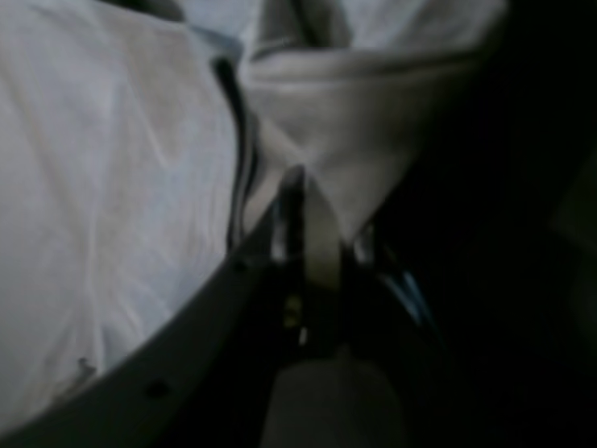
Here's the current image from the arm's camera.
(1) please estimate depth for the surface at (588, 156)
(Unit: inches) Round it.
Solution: 4 in.
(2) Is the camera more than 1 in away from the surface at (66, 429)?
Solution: Yes.
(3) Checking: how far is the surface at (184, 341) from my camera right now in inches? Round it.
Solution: 3 in.
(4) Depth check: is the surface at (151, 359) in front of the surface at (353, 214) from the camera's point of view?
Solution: Yes.
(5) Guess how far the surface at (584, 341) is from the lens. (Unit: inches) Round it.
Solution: 4 in.
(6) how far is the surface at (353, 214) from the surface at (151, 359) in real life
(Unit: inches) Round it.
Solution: 2 in.
